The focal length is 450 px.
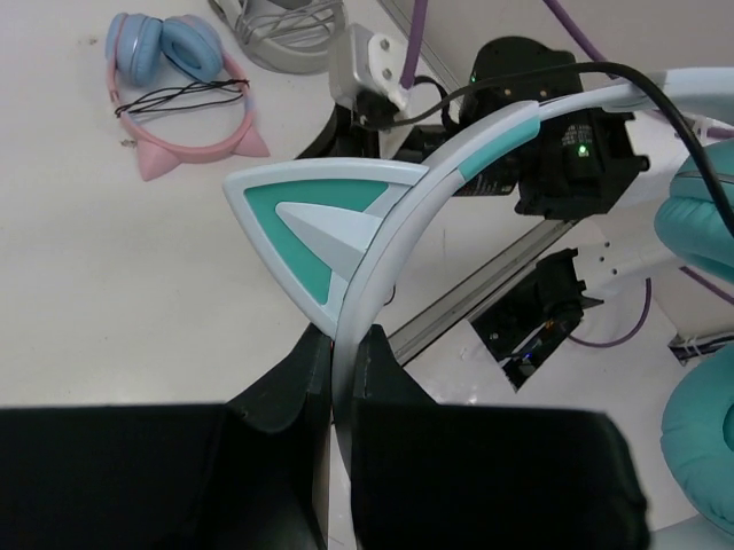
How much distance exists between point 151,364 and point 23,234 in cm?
19.7

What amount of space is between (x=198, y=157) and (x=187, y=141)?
0.125 ft

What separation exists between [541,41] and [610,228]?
0.355 metres

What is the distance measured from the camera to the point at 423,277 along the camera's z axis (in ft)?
2.169

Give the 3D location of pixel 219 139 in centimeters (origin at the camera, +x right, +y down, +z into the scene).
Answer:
(-20.2, -19.2, 61.4)

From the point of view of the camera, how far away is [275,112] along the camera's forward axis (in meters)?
0.669

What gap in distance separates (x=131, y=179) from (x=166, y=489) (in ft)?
1.970

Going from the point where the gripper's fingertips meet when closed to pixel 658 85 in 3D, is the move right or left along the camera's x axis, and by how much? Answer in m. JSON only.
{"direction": "right", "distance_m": 0.076}

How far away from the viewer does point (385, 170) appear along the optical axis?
109mm

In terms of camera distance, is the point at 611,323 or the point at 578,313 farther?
the point at 611,323

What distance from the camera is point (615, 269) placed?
0.532 m

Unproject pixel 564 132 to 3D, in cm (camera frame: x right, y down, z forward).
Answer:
(14.3, -10.6, 32.3)

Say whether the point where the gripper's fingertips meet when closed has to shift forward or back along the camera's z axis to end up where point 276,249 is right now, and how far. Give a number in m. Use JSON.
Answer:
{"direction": "back", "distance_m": 0.032}

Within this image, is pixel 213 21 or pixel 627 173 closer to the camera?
pixel 627 173

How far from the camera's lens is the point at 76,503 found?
1.16 inches

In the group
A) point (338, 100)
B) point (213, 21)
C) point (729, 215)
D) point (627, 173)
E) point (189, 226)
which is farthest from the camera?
point (213, 21)

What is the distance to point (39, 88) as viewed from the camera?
1.783 feet

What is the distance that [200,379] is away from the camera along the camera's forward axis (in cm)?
49.4

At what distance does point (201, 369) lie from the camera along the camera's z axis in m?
0.498

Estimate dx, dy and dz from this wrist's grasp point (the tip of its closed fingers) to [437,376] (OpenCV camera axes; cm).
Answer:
(10.0, 11.3, 45.3)

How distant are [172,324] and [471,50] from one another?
0.749m

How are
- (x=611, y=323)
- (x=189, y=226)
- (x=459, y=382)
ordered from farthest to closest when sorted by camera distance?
(x=611, y=323) → (x=459, y=382) → (x=189, y=226)

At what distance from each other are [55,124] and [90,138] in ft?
0.130

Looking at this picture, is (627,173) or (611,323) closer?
(627,173)

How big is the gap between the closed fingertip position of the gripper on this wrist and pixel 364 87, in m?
0.160

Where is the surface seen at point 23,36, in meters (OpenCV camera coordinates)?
(-0.431, -0.306, 0.561)

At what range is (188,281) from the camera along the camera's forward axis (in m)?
0.528
